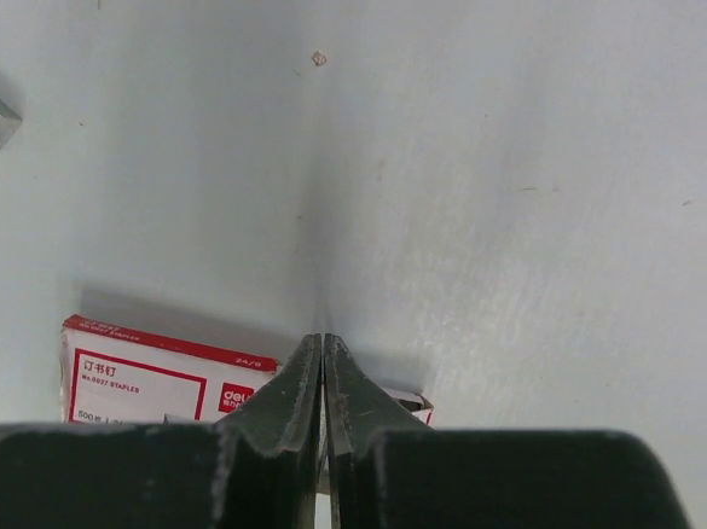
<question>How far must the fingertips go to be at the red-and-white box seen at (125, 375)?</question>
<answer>about 63 mm</answer>
